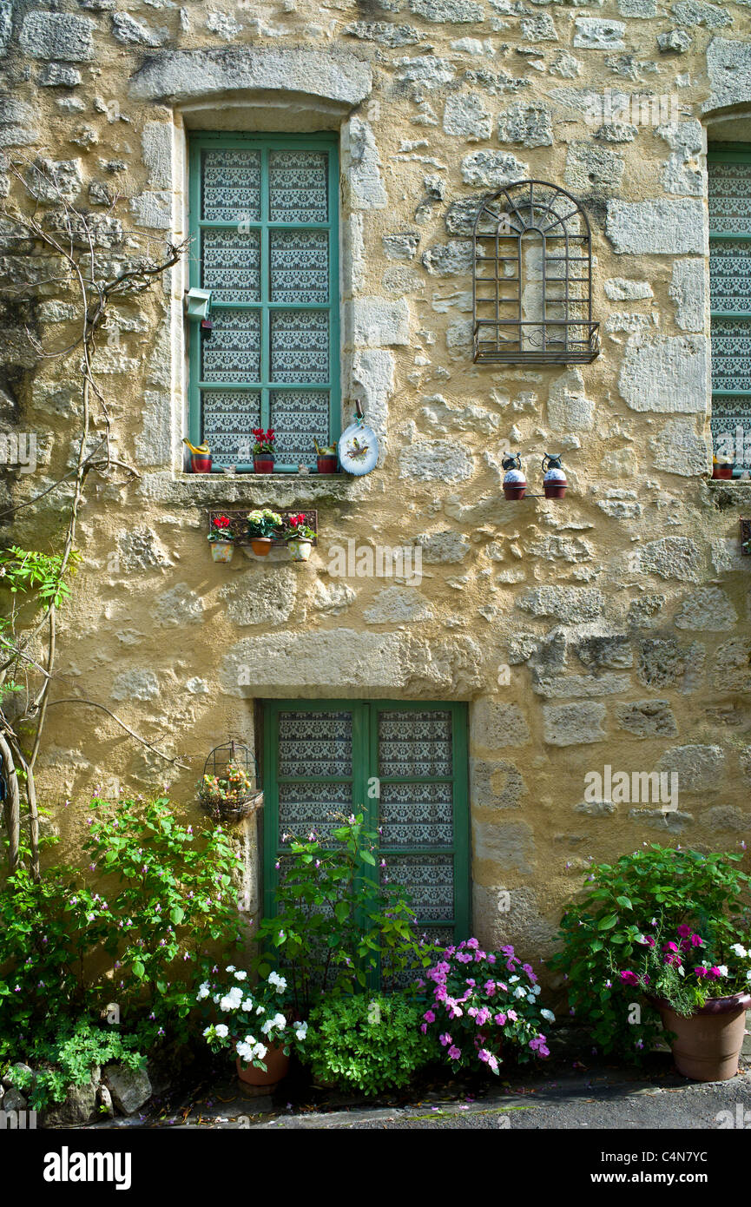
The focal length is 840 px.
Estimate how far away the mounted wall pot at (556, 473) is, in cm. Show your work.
Endpoints: (553, 454), (555, 498)
True size ~ 19.3 cm
Apparent size = sqrt((555 - 553)**2 + (498 - 454)**2) = 44 px
Distance from the camera = focal length * true size / apparent size = 840 * 19.3 / 44 = 368.5 cm
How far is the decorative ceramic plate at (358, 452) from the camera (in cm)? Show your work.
Endpoints: (357, 422), (357, 476)
True size ~ 23.5 cm
Apparent size = 476 - 422 = 54 px
Distance from the camera = focal length * true size / apparent size = 840 * 23.5 / 54 = 365.6 cm
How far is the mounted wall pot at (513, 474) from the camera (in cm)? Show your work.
Endpoints: (513, 454), (515, 500)
True size ~ 19.7 cm
Apparent size = sqrt((515 - 513)**2 + (500 - 454)**2) = 46 px
Distance from the camera = focal length * true size / apparent size = 840 * 19.7 / 46 = 359.7 cm
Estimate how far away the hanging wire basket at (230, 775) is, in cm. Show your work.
Endpoints: (232, 740), (232, 820)
True size ~ 33.4 cm
Apparent size = 820 - 740 = 80 px
Distance from the camera = focal length * true size / apparent size = 840 * 33.4 / 80 = 350.7 cm
